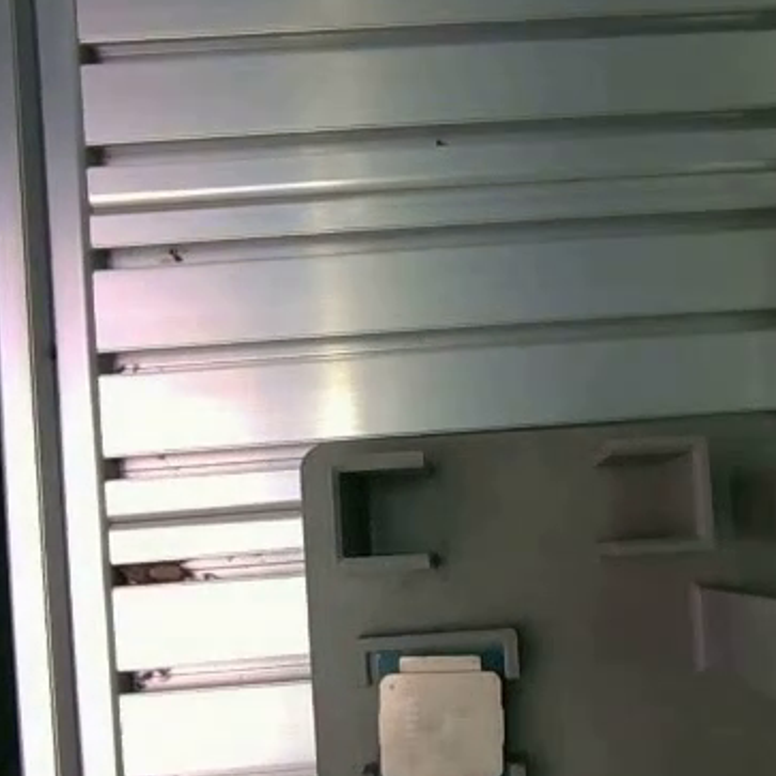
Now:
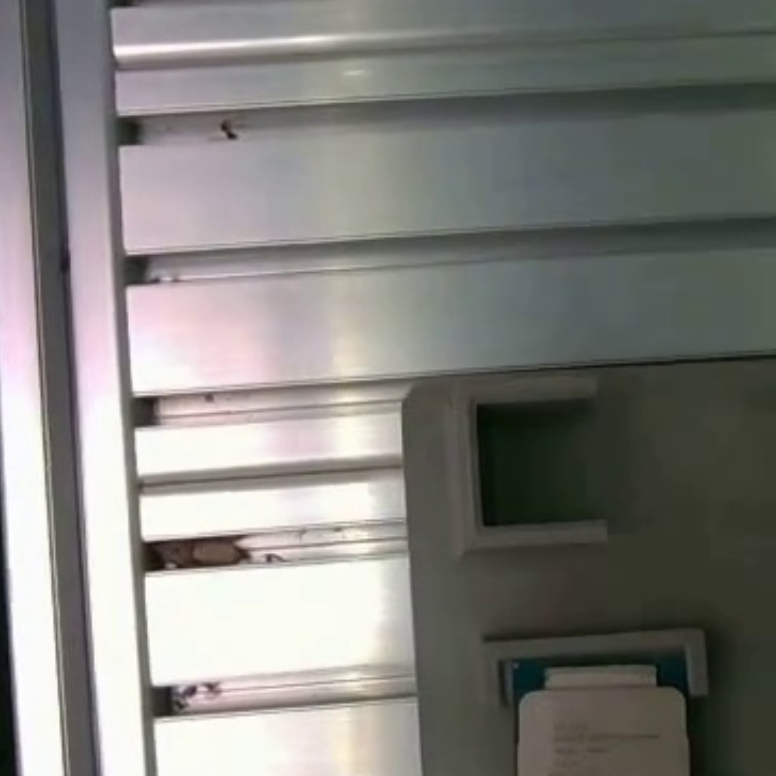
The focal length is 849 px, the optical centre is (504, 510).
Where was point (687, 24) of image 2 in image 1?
[519, 174]
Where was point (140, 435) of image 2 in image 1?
[109, 486]
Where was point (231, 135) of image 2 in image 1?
[178, 260]
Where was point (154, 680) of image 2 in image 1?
[120, 667]
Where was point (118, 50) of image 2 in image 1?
[92, 198]
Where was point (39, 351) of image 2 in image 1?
[34, 424]
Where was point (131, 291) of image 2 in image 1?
[102, 379]
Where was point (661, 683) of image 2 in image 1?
[484, 668]
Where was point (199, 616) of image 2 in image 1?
[155, 622]
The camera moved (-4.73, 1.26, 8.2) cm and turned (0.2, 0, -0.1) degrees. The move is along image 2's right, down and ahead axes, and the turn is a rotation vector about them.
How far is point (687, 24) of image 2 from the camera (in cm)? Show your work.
In image 1: (519, 174)
Lens distortion: small
Corrected for the turn = (519, 174) rotated by (-0.2, 0, 0.1) degrees = (520, 177)
Parallax in x = 520 − 687 = -167 px
Pixels from centre = 520 − 504 = 16 px
Depth = (focal length × move right − pixels from centre × move ahead) ÷ parallax = (849 × (-4.73) − 16 × 8.2) ÷ (-167) = (-4015.77 − 131.2) ÷ (-167) = -4146.97 ÷ (-167) = 24.8 cm
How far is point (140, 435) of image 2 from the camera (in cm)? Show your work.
In image 1: (109, 486)
Lens distortion: small
Corrected for the turn = (109, 486) rotated by (-0.2, 0, 0.1) degrees = (109, 488)
Parallax in y = 488 − 435 = 53 px
Pixels from centre = 488 − 510 = -22 px
Depth = (focal length × move down − pixels from centre × move ahead) ÷ parallax = (849 × 1.26 − (-22) × 8.2) ÷ 53 = (1069.74 − (-180.4)) ÷ 53 = 1250.14 ÷ 53 = 23.6 cm
